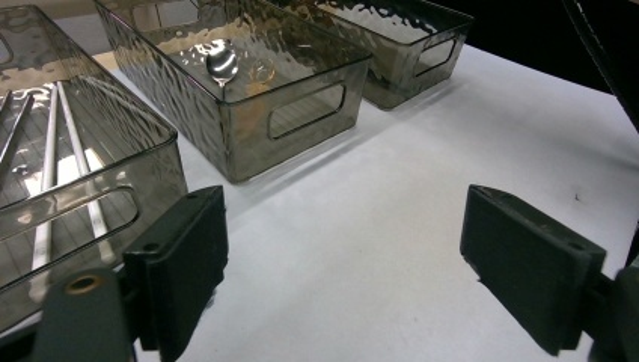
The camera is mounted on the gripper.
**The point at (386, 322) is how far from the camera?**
7.8 in.

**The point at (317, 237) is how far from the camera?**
9.3 in.

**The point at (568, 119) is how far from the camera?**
15.6 in.

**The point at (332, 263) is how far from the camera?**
8.8 in.

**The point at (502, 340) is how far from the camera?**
7.7 in.

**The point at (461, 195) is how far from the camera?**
11.1 in.

